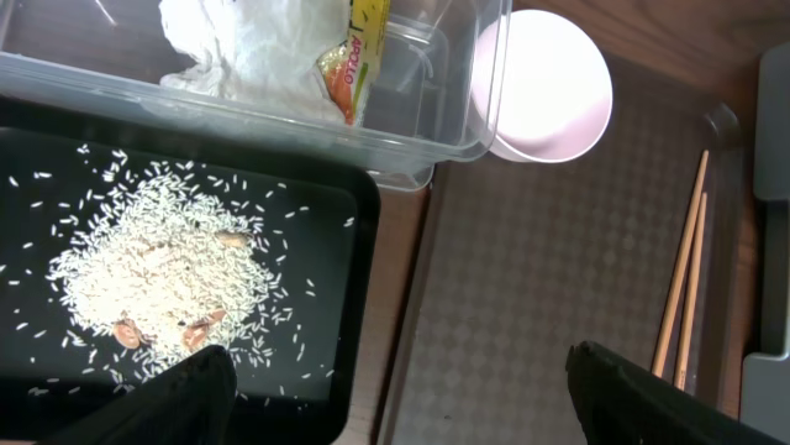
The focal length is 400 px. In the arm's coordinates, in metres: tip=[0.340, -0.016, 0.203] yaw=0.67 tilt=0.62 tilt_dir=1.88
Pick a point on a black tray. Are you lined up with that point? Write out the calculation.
Black tray: at (42, 131)
Where the gripper would land, going straight down: (327, 299)
Gap right in the image ≈ -0.192 m
Gap up in the image ≈ 0.113 m
Image right, in the arm's axes = (cos(yaw), sin(yaw)) = (cos(0.67), sin(0.67)) = (0.784, 0.621)
Image up, in the arm's axes = (-sin(yaw), cos(yaw)) = (-0.621, 0.784)
Move = gap right × image right + gap up × image up = -0.192 × (0.784, 0.621) + 0.113 × (-0.621, 0.784) = (-0.221, -0.031) m
New position = tip + move = (0.340, -0.016) + (-0.221, -0.031) = (0.119, -0.047) m
Length of the move = √((-0.221)² + (-0.031)²) = 0.223 m
Lined up (within 0.02 m)? 0.223 ≥ 0.02, so no
